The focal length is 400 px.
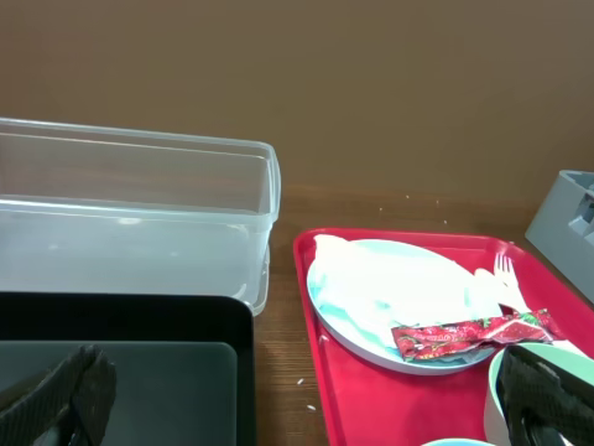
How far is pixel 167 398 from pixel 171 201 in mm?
263

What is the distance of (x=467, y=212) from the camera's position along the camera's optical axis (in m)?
0.613

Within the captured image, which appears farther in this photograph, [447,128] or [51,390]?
[447,128]

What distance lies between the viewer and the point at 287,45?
52.6 centimetres

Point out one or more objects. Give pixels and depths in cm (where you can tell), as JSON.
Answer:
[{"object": "black tray", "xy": [176, 378], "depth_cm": 29.1}, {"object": "clear tub", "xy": [95, 197]}, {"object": "wrapper", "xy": [473, 333], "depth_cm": 33.3}]

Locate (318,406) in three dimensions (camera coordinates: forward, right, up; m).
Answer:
(0.287, 0.016, -0.132)

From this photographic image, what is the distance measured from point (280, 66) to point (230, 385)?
411 mm

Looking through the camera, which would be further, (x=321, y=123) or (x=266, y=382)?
(x=321, y=123)

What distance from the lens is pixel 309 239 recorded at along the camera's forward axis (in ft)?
1.514

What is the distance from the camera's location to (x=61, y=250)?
34.0cm

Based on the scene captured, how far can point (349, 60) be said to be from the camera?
542mm

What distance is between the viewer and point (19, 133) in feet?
1.430

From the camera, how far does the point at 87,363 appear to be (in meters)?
0.086

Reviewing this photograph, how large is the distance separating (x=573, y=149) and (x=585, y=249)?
0.867 ft

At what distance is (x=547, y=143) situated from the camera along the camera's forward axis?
0.629m

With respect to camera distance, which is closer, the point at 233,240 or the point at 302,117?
the point at 233,240

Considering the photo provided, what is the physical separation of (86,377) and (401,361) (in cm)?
27.7

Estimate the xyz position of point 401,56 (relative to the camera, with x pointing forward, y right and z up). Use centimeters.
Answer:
(54.6, 14.4, 22.8)
